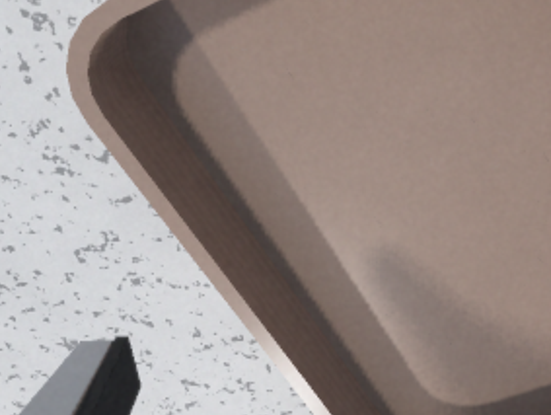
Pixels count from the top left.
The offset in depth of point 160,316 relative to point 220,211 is forty-four millimetres.
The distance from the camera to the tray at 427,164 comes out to two hundred three millimetres.
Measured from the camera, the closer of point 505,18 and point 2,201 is point 505,18.
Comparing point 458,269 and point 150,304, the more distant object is point 150,304.
